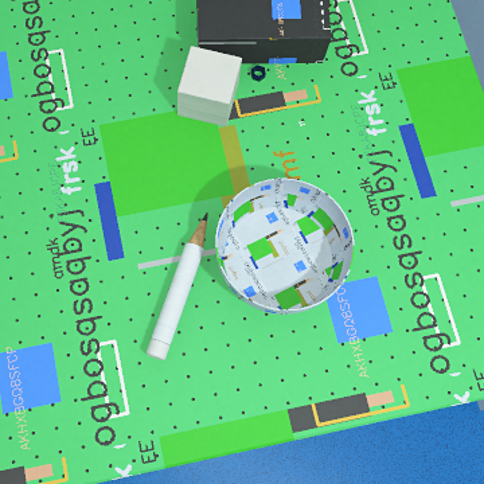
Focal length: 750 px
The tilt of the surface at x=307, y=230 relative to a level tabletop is 0 degrees.
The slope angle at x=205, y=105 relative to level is 89 degrees.
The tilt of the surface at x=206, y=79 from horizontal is 0 degrees.
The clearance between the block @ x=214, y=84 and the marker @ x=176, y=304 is 9 cm.
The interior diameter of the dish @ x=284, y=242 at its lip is 11 cm.
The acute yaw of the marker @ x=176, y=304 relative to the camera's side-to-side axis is 72 degrees.
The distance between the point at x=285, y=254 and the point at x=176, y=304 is 11 cm.
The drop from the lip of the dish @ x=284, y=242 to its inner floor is 5 cm.
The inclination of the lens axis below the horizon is 72 degrees.
